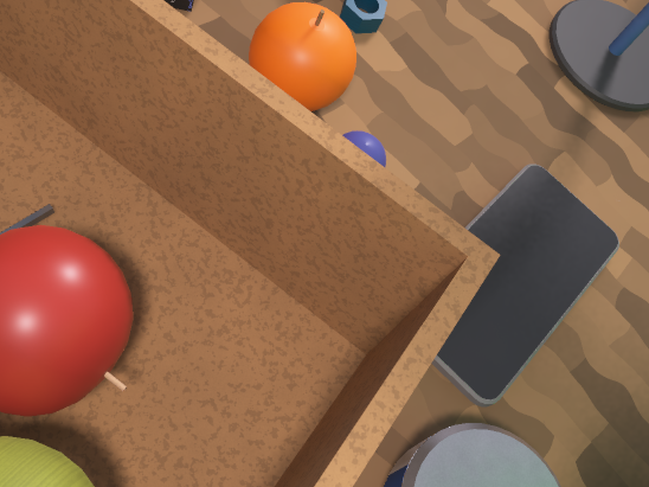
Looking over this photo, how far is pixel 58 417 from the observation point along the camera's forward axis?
36.5 cm

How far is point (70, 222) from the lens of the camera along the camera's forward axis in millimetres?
409

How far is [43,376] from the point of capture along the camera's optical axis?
1.016 ft

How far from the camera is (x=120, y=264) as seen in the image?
40.7 cm

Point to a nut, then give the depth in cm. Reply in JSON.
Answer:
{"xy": [367, 4], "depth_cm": 53.6}

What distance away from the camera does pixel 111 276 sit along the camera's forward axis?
33.2 centimetres

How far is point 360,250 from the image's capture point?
364 mm

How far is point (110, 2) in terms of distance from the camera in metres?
0.34

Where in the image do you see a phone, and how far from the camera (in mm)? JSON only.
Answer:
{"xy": [524, 281], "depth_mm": 470}

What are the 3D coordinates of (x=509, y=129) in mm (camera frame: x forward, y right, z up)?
(531, 118, 72)

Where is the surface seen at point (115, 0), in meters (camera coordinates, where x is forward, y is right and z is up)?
(0.339, -0.086, 0.100)

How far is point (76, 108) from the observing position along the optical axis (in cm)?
41.8
